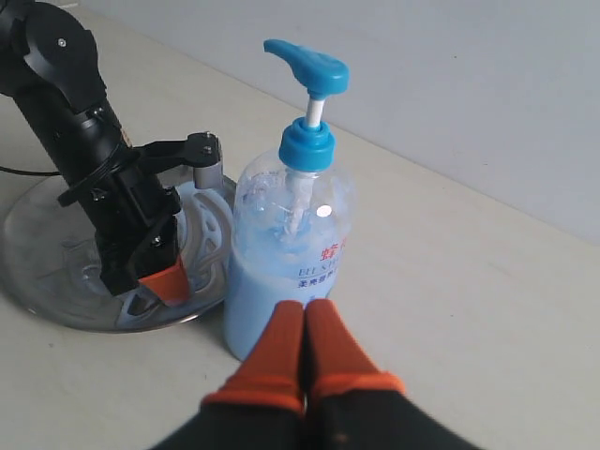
Prompt: Which one's further back, point x=396, y=280 or point x=373, y=149?
Response: point x=373, y=149

Prompt: Which one's further back, point x=197, y=370 or point x=388, y=292?
Response: point x=388, y=292

Prompt: Which one's further back, point x=489, y=356 or point x=63, y=110?
Response: point x=489, y=356

